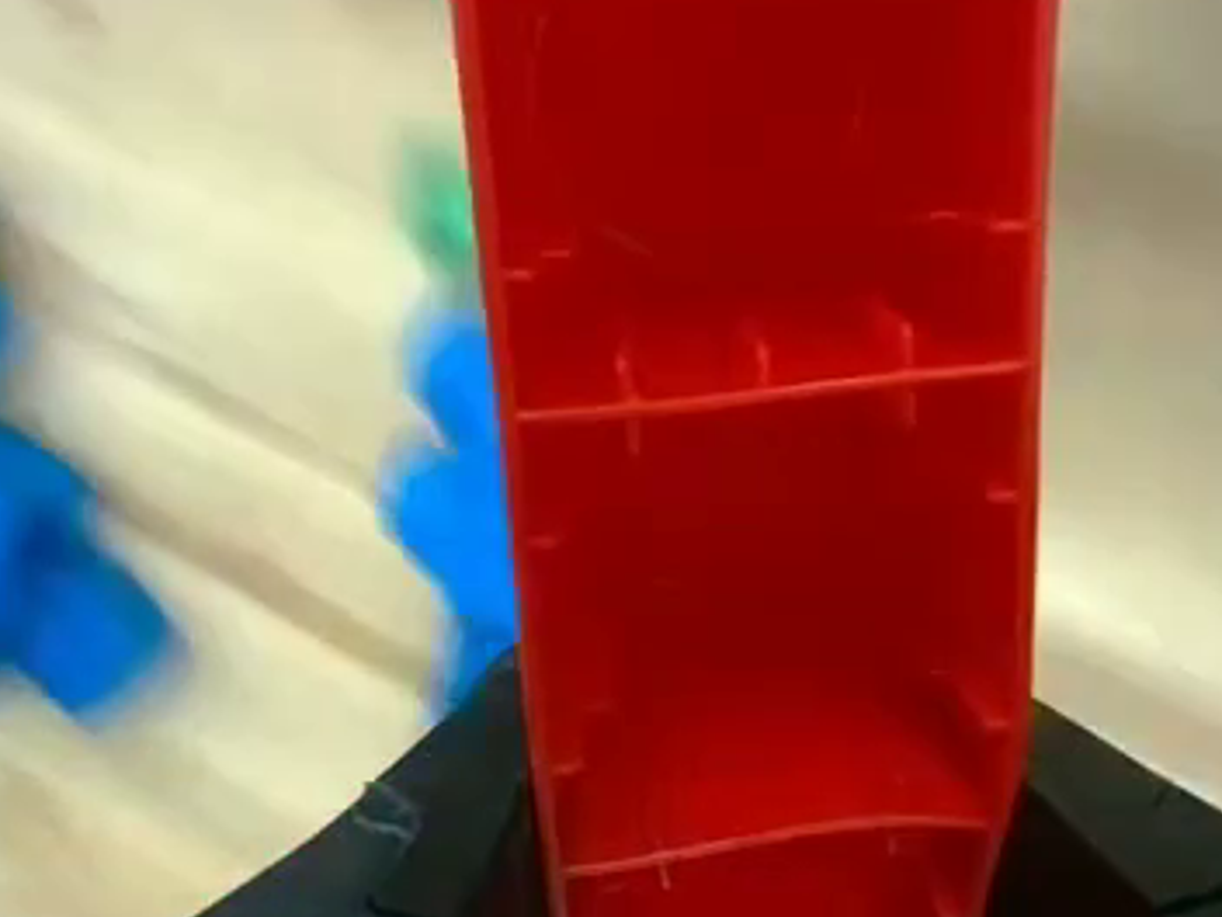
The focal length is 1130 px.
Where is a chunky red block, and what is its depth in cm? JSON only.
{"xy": [751, 449], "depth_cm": 7.3}
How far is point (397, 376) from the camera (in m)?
0.279
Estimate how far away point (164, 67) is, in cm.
28.7
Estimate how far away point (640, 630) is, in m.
0.077
